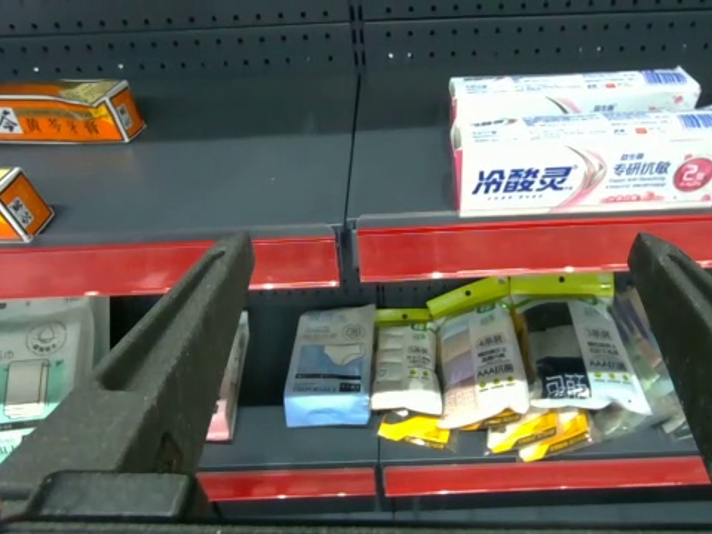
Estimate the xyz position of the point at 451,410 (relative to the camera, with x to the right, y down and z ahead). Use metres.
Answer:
(0.128, 0.192, 0.636)

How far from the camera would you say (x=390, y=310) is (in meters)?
0.76

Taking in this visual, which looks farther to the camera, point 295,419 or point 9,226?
point 295,419

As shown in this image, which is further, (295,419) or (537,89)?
(295,419)

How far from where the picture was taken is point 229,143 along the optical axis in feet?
1.50

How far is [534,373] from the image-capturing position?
2.082 ft

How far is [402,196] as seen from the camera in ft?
1.23

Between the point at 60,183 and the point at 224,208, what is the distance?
0.16 m

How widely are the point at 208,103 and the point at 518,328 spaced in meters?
0.49

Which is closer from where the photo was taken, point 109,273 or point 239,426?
point 109,273

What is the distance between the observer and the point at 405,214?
1.172ft

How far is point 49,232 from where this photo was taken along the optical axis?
383mm

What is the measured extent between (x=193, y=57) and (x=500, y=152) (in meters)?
0.42

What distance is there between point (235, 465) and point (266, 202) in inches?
17.67

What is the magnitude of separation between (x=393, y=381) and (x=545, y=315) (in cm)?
24.1

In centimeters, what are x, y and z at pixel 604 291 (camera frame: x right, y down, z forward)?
(37.6, 3.7, 69.8)

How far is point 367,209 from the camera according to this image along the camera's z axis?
36.5 cm

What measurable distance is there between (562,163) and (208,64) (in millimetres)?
437

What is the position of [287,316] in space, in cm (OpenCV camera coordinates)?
(-11.0, 8.2, 80.0)

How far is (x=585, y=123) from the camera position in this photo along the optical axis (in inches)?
12.82

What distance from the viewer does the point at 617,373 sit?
2.044 feet
